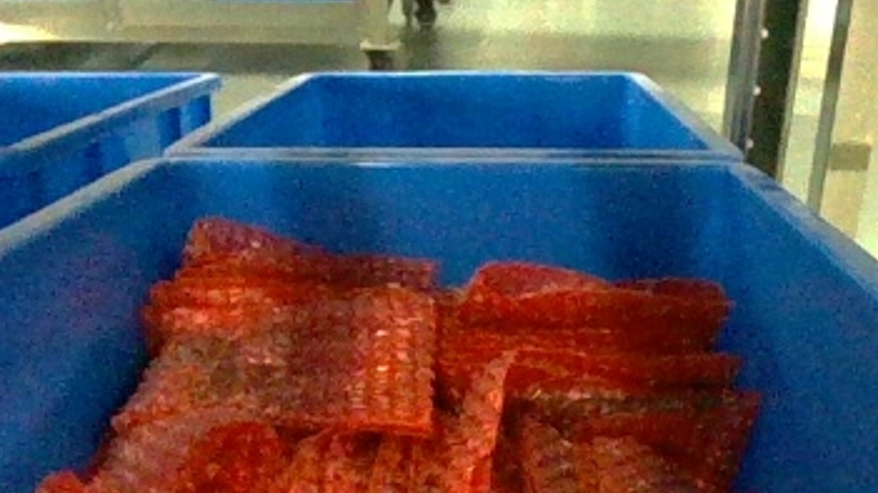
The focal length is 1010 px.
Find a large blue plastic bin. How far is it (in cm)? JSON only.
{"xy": [539, 113], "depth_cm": 100.0}
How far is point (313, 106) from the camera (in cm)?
95.9
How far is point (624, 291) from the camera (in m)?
0.506
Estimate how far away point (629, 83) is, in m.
0.994
